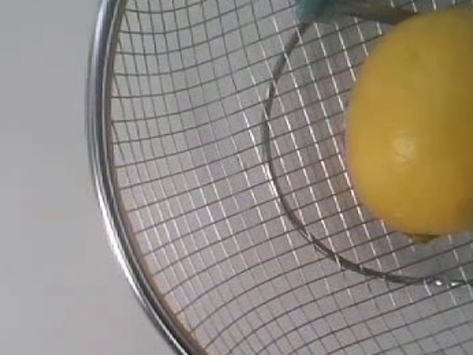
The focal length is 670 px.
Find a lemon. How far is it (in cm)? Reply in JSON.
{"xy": [454, 112], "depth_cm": 17.0}
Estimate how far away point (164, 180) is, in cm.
23.9
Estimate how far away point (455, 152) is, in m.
0.172
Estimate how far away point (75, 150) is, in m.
0.241
